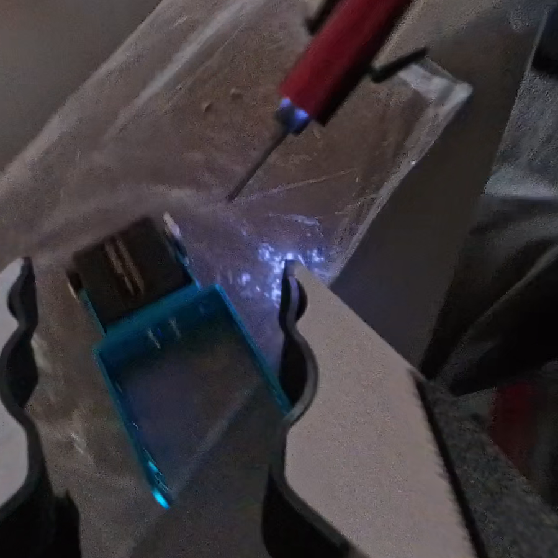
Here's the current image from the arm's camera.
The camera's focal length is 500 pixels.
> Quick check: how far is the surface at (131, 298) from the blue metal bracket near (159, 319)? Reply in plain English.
Roughly 1.5 cm in a straight line.
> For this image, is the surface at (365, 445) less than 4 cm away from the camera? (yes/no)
no
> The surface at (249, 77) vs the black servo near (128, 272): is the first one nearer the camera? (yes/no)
no
